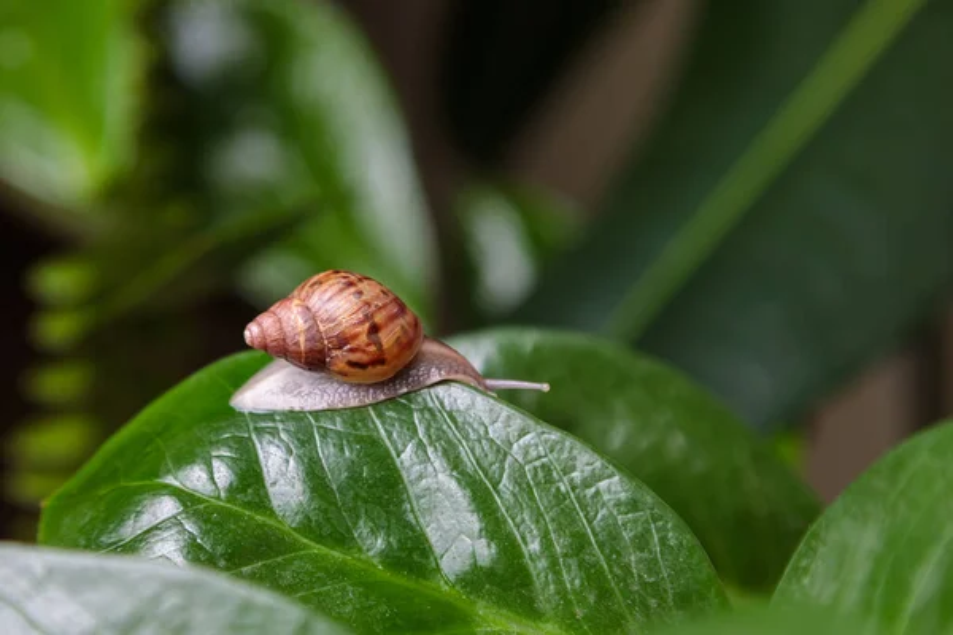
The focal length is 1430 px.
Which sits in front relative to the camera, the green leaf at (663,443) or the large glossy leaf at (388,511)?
the large glossy leaf
